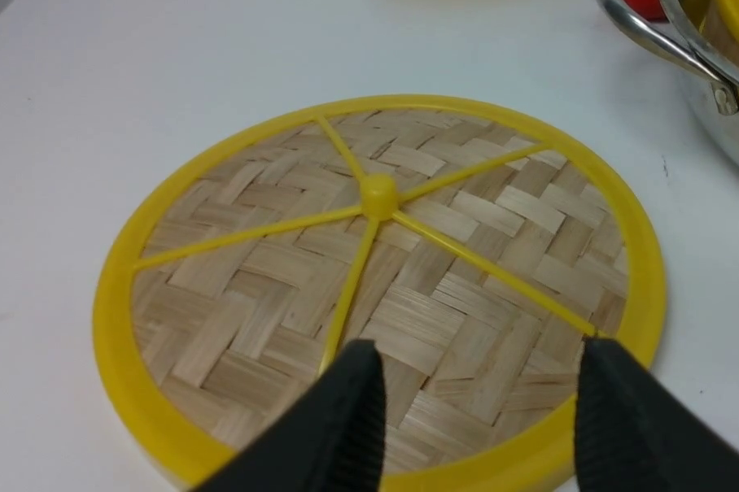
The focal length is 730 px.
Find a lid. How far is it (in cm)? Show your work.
Position in the image: (408, 222)
Edges: (98, 293), (664, 293)
Span in the image = 664 - 98 = 566 px
Actual span: about 21.3 cm
Distance from the camera = focal length * actual span / span in the image = 730 * 21.3 / 566 = 27.5 cm
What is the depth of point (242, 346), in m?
0.253
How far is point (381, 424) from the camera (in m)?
0.111
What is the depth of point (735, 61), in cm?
32.6
